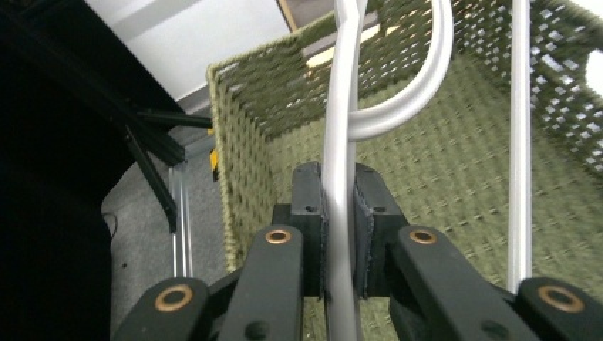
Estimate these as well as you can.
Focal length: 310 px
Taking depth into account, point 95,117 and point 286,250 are 1.234 meters apart.
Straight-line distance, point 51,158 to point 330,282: 1.172 meters.
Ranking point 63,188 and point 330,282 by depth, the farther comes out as point 63,188.
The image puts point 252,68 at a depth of 0.304 meters.
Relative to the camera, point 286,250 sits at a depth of 0.067 meters.
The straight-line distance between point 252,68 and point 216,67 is 0.034 meters.
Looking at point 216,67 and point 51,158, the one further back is point 51,158.
